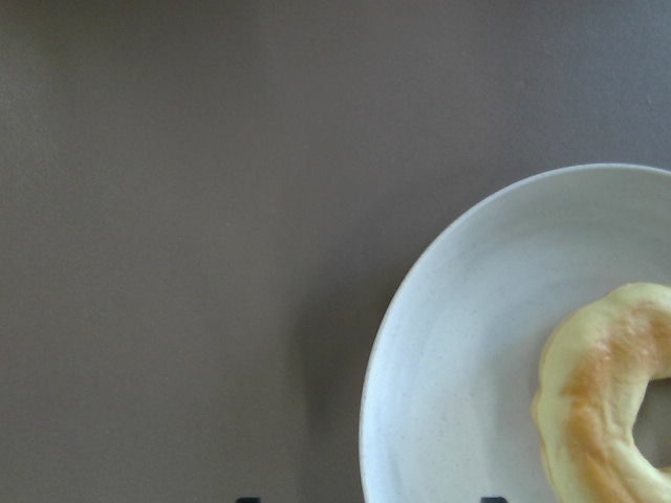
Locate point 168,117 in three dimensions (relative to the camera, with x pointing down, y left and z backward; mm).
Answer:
(-54, 67, -194)

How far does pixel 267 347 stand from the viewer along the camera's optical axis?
18.6 cm

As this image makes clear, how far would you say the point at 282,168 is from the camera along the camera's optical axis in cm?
19.5

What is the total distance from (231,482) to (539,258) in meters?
0.145

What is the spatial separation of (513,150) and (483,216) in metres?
0.047

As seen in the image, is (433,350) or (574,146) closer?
(433,350)

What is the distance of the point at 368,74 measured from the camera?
0.203 metres

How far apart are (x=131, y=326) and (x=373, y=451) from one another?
0.325 ft

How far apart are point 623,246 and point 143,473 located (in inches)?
7.99

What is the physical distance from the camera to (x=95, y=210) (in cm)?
18.7

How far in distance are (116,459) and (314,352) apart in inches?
3.15

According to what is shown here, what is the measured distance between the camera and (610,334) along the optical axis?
16.8cm

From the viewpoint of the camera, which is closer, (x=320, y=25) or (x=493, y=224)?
(x=493, y=224)

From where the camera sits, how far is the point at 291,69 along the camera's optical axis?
0.659 feet

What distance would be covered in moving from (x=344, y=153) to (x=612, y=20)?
0.138m

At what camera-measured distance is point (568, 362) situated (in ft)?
0.551

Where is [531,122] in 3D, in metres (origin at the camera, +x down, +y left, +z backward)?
(-0.056, -0.083, -0.207)

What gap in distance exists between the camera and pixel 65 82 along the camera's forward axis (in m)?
0.192

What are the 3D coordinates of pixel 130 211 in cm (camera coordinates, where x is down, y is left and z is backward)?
(-1.7, 7.9, -18.8)

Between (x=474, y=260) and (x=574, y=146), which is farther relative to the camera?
(x=574, y=146)

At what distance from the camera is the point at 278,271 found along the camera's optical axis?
0.190 meters
